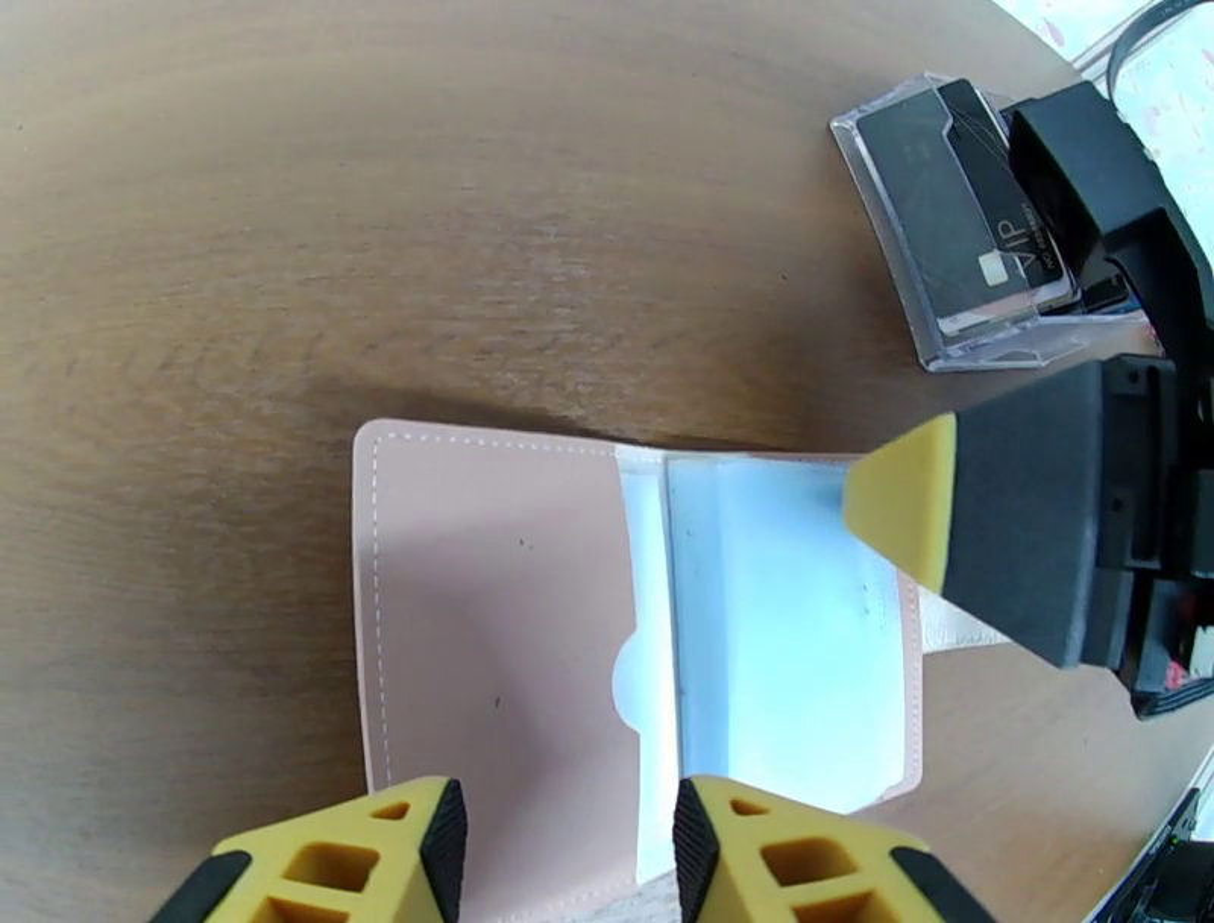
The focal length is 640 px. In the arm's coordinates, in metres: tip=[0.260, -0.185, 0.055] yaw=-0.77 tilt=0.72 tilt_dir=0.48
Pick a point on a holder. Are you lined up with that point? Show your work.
Holder: pixel (484, 638)
Spot straight below the gripper: (538, 736)
Offset right in the image ≈ -0.012 m
Offset up in the image ≈ 0.022 m
Image right, in the arm's axes = (cos(yaw), sin(yaw)) = (cos(-0.77), sin(-0.77)) = (0.718, -0.696)
Image up, in the arm's axes = (-sin(yaw), cos(yaw)) = (0.696, 0.718)
Move = offset right × image right + offset up × image up = -0.012 × (0.718, -0.696) + 0.022 × (0.696, 0.718) = (0.007, 0.024) m
Target = tip + move = (0.260, -0.185) + (0.007, 0.024) = (0.267, -0.161) m
Distance to move = √(0.007² + 0.024²) = 0.025 m
Lined up (within 0.02 m)? 0.025 ≥ 0.02, so no
